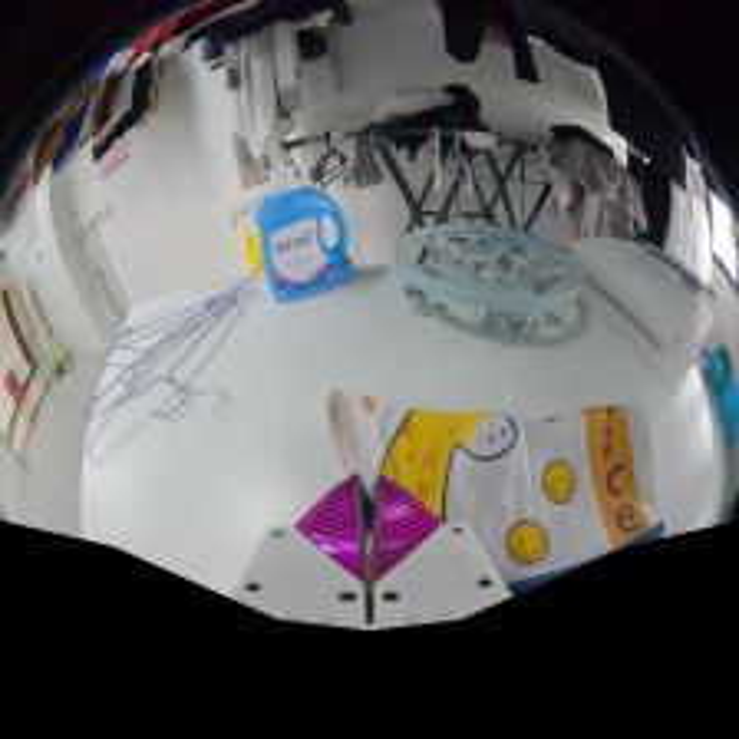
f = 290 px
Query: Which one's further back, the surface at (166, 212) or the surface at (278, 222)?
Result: The surface at (166, 212)
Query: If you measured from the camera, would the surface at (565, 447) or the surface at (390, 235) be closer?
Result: The surface at (565, 447)
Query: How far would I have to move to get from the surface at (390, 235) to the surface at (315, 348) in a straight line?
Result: Roughly 137.6 cm
